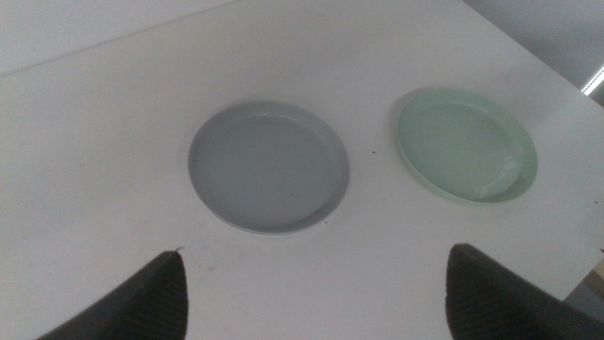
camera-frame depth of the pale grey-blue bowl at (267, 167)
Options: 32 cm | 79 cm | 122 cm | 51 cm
51 cm
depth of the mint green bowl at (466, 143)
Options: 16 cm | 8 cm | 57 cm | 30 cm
57 cm
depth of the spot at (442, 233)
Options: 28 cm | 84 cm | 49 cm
49 cm
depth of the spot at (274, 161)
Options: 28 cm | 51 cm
51 cm
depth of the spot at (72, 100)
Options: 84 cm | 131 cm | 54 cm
54 cm
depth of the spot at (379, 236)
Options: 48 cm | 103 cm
48 cm
